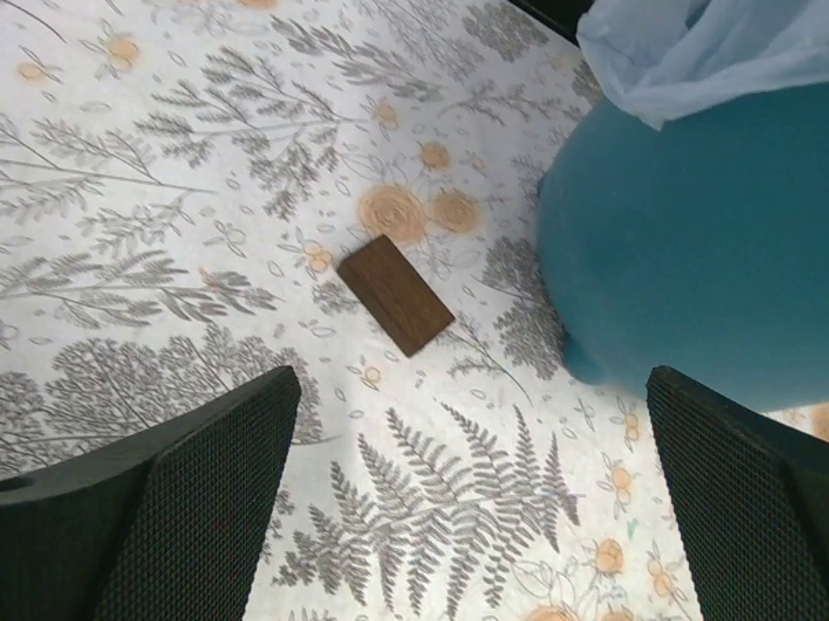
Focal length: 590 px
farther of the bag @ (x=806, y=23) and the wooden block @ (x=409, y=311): The wooden block
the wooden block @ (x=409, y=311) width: 3 cm
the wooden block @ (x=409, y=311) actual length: 6 cm
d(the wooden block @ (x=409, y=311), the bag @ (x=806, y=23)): 21 cm
